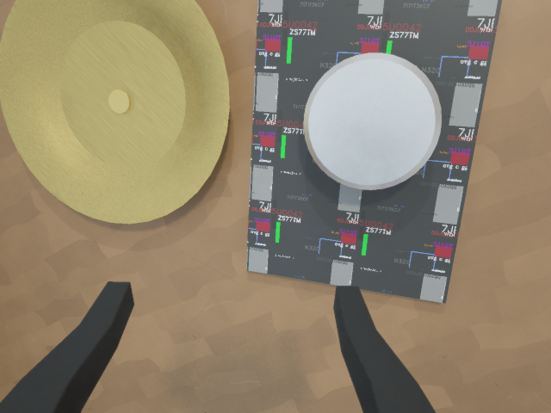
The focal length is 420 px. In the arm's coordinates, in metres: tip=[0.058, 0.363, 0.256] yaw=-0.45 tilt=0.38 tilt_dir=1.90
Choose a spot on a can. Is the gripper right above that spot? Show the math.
Can: at (372, 121)
Going straight down, the gripper lands at: (319, 186)
Offset right in the picture ≈ 0.035 m
Offset up in the picture ≈ 0.051 m
Picture right, in the arm's axes = (cos(yaw), sin(yaw)) = (cos(-0.45), sin(-0.45)) = (0.900, -0.435)
Picture up, in the arm's axes = (-sin(yaw), cos(yaw)) = (0.435, 0.900)
Move = offset right × picture right + offset up × picture up = 0.035 × (0.900, -0.435) + 0.051 × (0.435, 0.900) = (0.054, 0.031) m
New position = tip + move = (0.058, 0.363) + (0.054, 0.031) = (0.112, 0.394) m
Distance to move = √(0.054² + 0.031²) = 0.062 m
Lined up (within 0.02 m)? 0.062 ≥ 0.02, so no
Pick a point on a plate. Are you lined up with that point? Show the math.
Plate: at (77, 115)
Going straight down, the gripper lands at: (319, 186)
Offset right in the picture ≈ -0.212 m
Offset up in the picture ≈ 0.042 m
Picture right, in the arm's axes = (cos(yaw), sin(yaw)) = (cos(-0.45), sin(-0.45)) = (0.900, -0.435)
Picture up, in the arm's axes = (-sin(yaw), cos(yaw)) = (0.435, 0.900)
Move = offset right × picture right + offset up × picture up = -0.212 × (0.900, -0.435) + 0.042 × (0.435, 0.900) = (-0.173, 0.130) m
New position = tip + move = (0.058, 0.363) + (-0.173, 0.130) = (-0.115, 0.493) m
Distance to move = √((-0.173)² + 0.130²) = 0.216 m
Lined up (within 0.02 m)? 0.216 ≥ 0.02, so no
